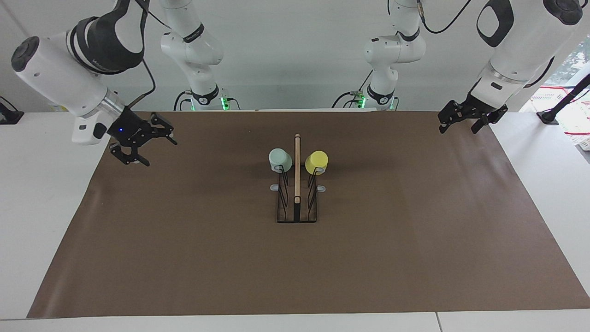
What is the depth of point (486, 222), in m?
0.96
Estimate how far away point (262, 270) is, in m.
0.85
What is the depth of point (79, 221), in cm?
92.8
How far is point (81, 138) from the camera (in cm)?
57.9
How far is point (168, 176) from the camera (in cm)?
104.1
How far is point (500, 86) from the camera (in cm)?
57.4
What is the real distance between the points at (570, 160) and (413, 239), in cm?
79.8
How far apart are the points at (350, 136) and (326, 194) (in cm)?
30.0
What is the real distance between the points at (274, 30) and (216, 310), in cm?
141.4
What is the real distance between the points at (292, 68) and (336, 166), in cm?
95.6
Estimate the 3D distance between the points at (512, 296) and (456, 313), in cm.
18.5
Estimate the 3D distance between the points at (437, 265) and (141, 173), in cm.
105.7
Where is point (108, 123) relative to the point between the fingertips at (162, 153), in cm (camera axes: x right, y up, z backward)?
-3.2, 5.4, 17.5
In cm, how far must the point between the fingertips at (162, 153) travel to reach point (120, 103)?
18.6
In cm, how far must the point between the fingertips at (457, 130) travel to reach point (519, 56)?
26.4
